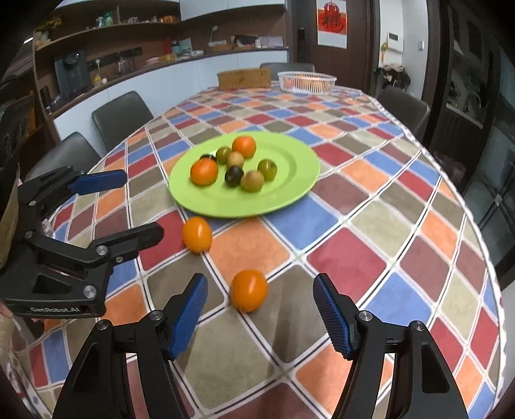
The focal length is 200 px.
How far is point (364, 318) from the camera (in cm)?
7.2
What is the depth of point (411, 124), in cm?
42.6
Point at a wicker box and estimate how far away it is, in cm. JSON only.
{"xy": [245, 77], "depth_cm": 75.5}
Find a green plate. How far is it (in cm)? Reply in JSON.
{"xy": [297, 163], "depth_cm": 27.9}
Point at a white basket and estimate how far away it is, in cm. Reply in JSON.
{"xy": [292, 82], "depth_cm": 67.4}
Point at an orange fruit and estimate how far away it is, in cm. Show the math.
Pixel: (249, 287)
Edge pixels: (229, 290), (267, 290)
Span in the image = 267 - 229 = 38 px
Actual span ~ 3.0 cm
Distance from the camera = focal length * actual span / span in the image = 200 * 3.0 / 38 = 15.8 cm
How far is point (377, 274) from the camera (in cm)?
17.0
